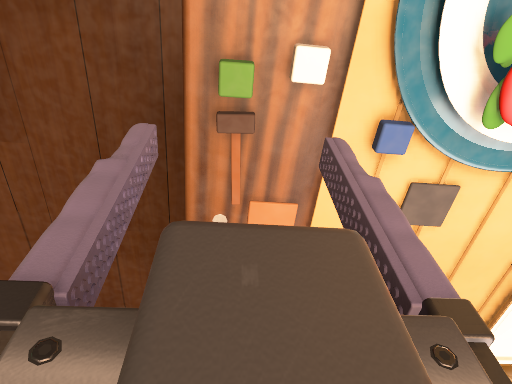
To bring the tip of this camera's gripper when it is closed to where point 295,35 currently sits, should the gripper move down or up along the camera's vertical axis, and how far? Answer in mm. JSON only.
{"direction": "up", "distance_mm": 216}

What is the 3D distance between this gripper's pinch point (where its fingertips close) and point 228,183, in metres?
0.491

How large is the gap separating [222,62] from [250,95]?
2.58 inches

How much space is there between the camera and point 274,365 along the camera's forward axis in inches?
1.30

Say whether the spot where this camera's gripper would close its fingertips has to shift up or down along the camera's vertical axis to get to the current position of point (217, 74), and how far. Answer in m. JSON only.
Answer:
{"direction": "up", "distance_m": 0.166}

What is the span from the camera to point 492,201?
0.680 m

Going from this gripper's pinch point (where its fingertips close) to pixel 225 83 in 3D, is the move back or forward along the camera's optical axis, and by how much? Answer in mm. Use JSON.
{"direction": "forward", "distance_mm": 360}

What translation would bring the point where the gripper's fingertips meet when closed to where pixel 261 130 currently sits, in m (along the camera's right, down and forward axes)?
(0.017, -0.086, 0.431)

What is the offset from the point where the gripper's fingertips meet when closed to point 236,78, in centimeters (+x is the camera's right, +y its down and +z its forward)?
(-2.3, -15.3, 35.7)

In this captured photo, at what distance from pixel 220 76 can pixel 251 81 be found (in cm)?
4.8

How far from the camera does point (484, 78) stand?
1.732ft

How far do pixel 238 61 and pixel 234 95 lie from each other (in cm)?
5.1

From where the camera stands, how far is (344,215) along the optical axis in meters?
0.133

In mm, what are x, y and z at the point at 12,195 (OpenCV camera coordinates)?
(-1105, 16, 1534)

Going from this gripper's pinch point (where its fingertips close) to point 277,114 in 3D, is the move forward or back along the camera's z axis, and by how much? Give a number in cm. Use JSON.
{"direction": "forward", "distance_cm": 41.6}

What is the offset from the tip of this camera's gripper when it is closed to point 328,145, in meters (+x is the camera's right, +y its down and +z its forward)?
(0.041, 0.001, -0.008)

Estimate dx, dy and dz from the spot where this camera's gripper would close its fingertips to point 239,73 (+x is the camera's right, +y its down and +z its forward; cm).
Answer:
(-1.8, -16.0, 35.3)

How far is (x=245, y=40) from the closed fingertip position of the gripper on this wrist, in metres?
0.407

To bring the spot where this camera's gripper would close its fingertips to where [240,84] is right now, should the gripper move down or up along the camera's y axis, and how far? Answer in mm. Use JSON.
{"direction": "up", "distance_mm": 146}

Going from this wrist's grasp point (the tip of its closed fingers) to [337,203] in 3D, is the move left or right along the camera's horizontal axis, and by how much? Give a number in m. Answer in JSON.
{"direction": "right", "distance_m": 0.041}
